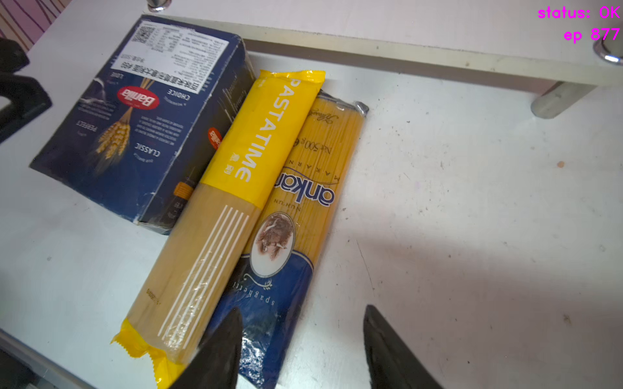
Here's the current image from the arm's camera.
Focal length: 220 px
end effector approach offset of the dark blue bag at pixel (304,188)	5.3 inches.
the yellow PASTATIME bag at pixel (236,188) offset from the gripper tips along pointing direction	5.0 inches.
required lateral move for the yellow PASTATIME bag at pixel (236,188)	Left.
